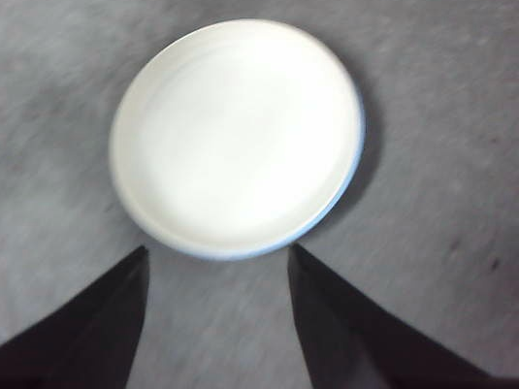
from the fingertips, is the white plate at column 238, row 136 under 20 inches away -> yes
